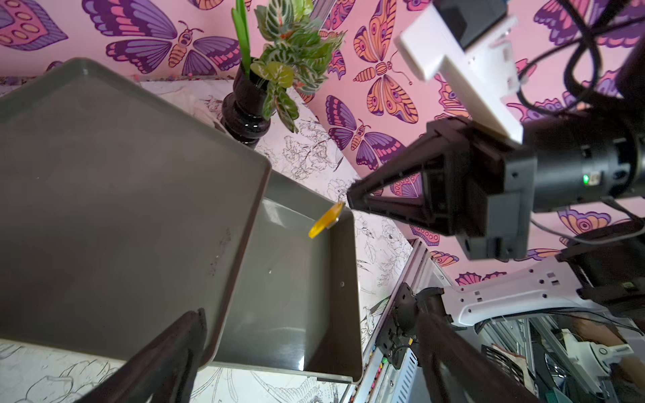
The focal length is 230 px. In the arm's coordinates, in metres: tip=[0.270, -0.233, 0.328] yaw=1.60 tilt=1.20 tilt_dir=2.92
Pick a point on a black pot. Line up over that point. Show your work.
Black pot: pixel (245, 122)
Where the gripper would land: (216, 357)
Offset right in the picture ≈ -0.025 m, ignoring height (the point only appears right of the landing spot because of the viewpoint)
Offset up in the picture ≈ 0.372 m
Picture right, in the arm's axes = (cos(yaw), sin(yaw)) = (cos(1.60), sin(1.60)) = (-0.029, 1.000)
Picture up, in the arm's axes = (-sin(yaw), cos(yaw)) = (-1.000, -0.029)
Move = offset right * picture right + offset up * picture up = -0.025 * (-0.029, 1.000) + 0.372 * (-1.000, -0.029) = (-0.371, -0.036) m
Target = tip + move = (0.270, -0.233) + (-0.371, -0.036) = (-0.101, -0.269) m
Distance to move = sqrt((-0.371)^2 + (-0.036)^2) = 0.373 m
Lined up before the move (within 0.02 m)? 0.373 >= 0.02, so no
